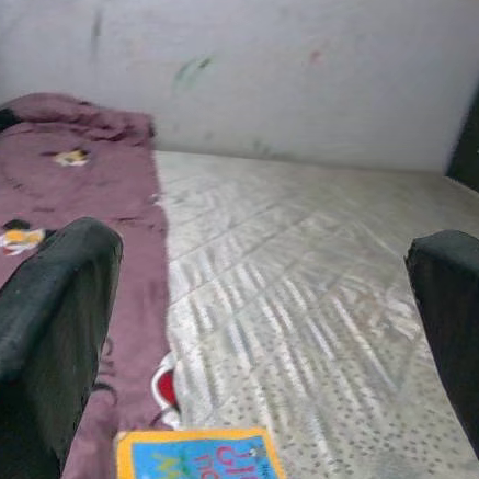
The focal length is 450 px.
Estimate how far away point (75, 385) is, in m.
0.07
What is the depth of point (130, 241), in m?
0.87
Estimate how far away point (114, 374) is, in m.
0.55
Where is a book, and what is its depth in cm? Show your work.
Pixel: (200, 463)
Edges: (116, 459), (278, 459)
Apparent size = 278 - 116 = 162 px
Real size ≈ 18.2 cm
Depth = focal length · real size / apparent size = 450 · 18.2 / 162 = 50.6 cm
